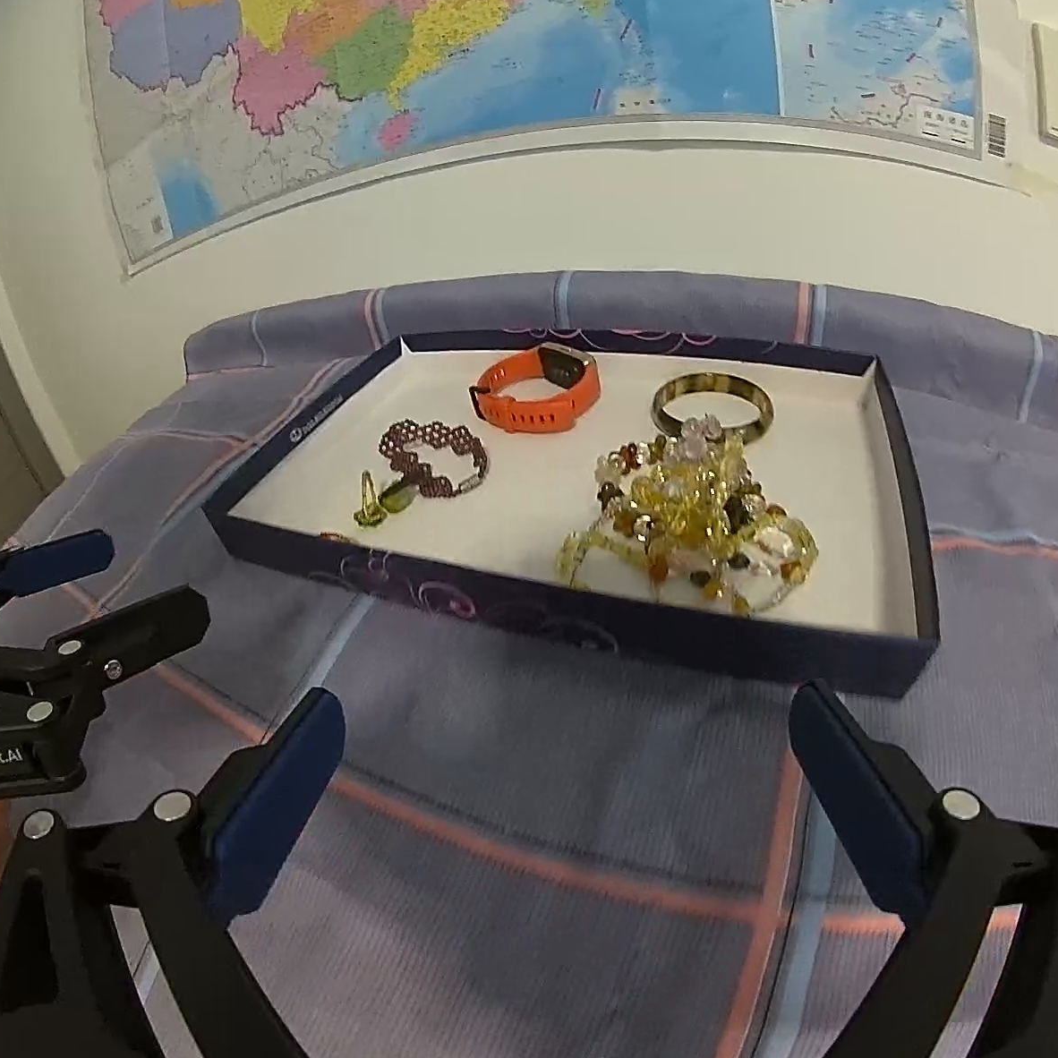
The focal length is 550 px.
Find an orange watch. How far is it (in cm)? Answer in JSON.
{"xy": [558, 365], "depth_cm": 30.0}
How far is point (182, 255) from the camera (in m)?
0.467
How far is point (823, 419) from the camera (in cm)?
25.6
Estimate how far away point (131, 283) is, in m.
0.524
